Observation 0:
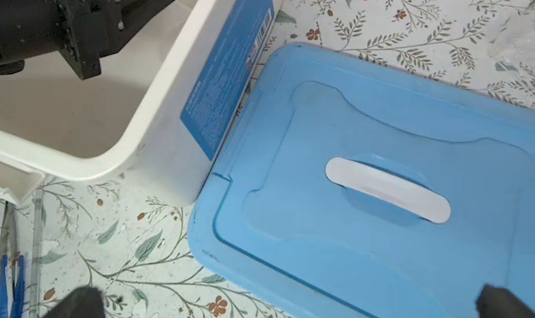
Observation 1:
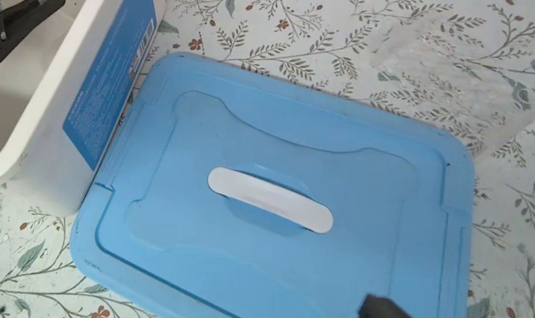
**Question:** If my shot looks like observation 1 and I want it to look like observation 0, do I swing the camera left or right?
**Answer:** left

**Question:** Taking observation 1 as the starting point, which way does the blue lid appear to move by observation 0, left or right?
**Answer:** right

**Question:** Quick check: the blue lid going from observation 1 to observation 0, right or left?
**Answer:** right

